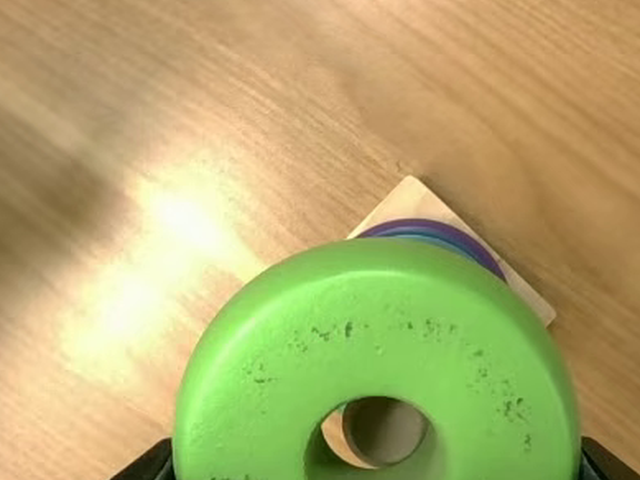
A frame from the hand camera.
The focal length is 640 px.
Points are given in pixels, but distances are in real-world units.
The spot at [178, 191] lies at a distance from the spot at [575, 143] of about 17.8cm.
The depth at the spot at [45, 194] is 30.6cm.
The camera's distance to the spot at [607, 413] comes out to 26.6cm.
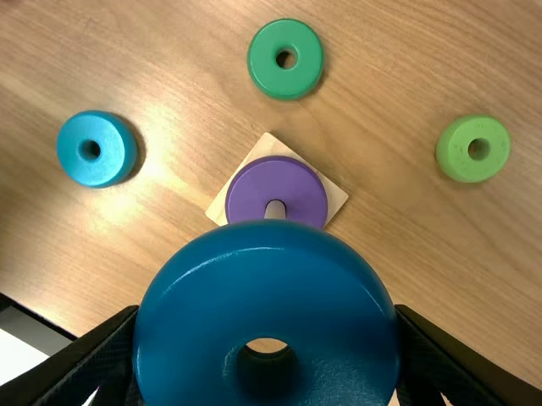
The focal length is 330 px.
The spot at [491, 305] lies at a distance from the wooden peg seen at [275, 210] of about 22.9cm.
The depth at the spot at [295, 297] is 7.7cm.
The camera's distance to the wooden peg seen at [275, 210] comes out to 22.6cm.
